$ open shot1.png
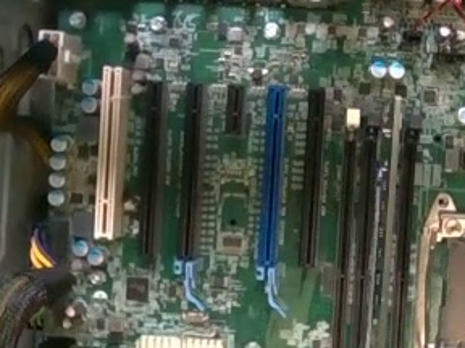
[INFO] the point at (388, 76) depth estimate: 315 millimeters.
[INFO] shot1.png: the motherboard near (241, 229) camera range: 333 millimeters.
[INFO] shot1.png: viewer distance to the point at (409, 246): 316 millimeters.
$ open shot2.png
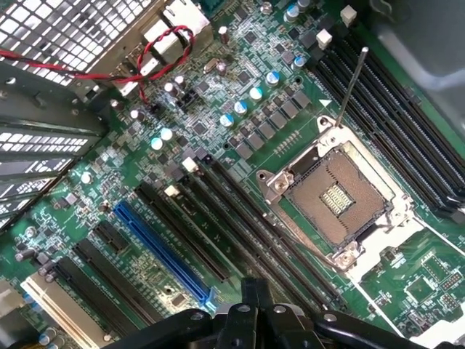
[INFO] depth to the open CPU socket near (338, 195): 202 millimeters.
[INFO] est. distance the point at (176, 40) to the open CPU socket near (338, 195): 147 millimeters.
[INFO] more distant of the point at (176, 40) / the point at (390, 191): The point at (390, 191).
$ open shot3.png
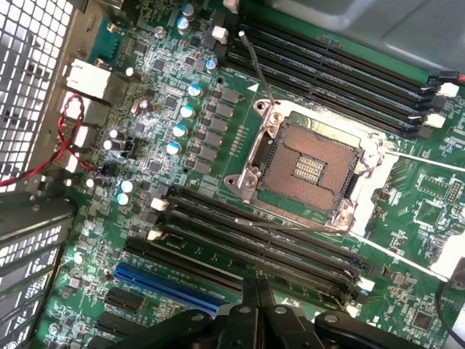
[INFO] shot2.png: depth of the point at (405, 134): 197 millimeters.
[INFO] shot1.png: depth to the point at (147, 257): 339 millimeters.
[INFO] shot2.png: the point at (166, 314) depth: 212 millimeters.
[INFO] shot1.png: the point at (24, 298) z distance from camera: 266 millimeters.
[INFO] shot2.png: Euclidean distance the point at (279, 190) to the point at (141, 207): 99 millimeters.
